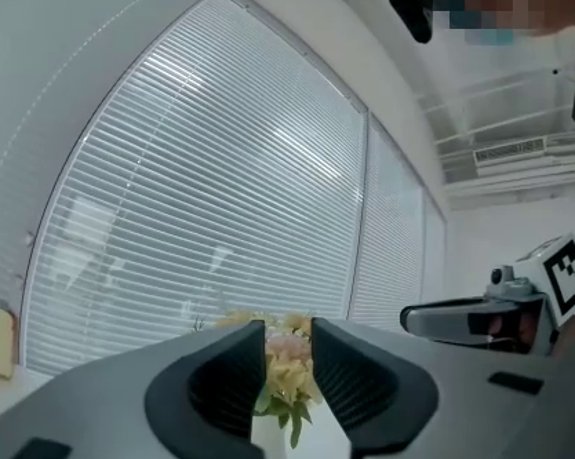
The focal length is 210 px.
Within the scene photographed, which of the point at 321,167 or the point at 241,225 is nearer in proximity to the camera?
the point at 241,225

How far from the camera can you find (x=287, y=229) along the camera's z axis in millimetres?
726

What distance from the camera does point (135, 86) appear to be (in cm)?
42.5

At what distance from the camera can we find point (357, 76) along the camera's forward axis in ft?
3.787

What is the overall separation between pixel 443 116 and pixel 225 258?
2.911 meters

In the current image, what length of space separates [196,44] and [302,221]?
742 mm

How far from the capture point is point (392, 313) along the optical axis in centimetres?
117.7

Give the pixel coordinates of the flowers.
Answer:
[287, 372]

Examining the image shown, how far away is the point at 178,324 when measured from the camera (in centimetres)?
48.2

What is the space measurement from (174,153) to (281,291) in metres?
0.539

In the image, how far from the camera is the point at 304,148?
2.648 feet

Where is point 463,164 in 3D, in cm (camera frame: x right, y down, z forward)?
(253.1, -91.7, 237.6)

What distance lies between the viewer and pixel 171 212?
496 millimetres

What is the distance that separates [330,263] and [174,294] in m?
0.589

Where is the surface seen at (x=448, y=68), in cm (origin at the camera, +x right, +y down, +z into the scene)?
(162.8, -161.8, 144.4)

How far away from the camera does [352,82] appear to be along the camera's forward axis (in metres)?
1.096

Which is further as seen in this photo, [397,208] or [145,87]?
[397,208]

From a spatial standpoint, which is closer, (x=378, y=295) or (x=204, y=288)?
(x=204, y=288)
